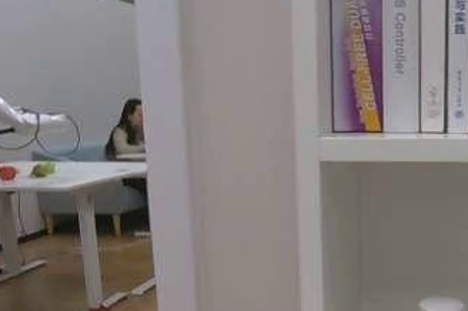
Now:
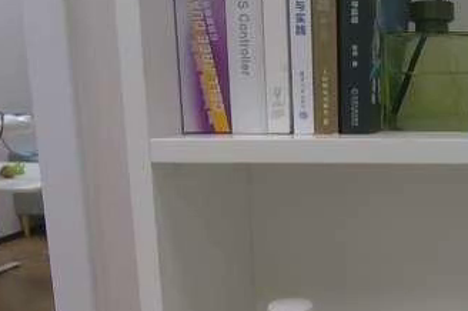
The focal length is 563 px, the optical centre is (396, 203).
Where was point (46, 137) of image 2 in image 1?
[155, 136]
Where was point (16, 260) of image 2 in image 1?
[41, 258]
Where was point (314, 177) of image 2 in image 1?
[424, 176]
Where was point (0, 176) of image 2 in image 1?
[33, 175]
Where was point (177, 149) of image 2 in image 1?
[347, 147]
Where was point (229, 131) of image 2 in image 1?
[380, 131]
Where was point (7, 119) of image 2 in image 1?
[42, 118]
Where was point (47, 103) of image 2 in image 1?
[157, 101]
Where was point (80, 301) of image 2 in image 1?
[183, 299]
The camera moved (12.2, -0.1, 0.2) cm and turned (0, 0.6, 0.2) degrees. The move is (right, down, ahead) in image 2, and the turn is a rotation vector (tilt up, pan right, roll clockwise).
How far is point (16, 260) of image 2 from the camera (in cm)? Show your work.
Same point in image 1: (41, 258)
Lens distortion: too large to triangulate
Estimated depth ≈ 391.0 cm
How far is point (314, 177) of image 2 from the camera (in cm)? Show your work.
Same point in image 1: (424, 176)
Lens distortion: small
Corrected for the turn = (424, 176) rotated by (0, -0.6, -0.2) degrees = (418, 176)
Disparity in x = 418 − 314 = 104 px
Pixels from centre = 418 − 396 = 22 px
Depth = (focal length × move right − pixels from centre × move ahead) / disparity = (563 × 12.2 − 22 × 0.2) / 104 = (6868.6 − 4.4) / 104 = 6864.2 / 104 = 66.0 cm
